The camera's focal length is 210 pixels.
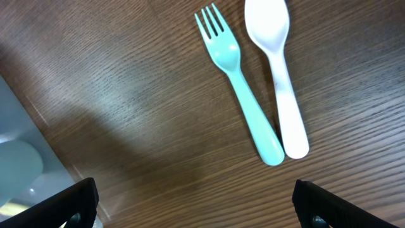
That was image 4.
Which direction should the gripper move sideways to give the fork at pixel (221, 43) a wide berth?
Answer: left
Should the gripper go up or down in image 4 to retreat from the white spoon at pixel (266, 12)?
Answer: down
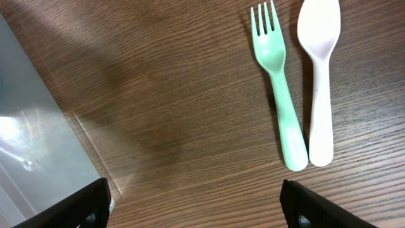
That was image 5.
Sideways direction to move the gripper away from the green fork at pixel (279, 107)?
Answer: left
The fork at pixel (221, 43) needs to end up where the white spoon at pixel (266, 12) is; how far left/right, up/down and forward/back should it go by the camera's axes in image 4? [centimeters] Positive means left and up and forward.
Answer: (-3.4, 2.0, -1.5)
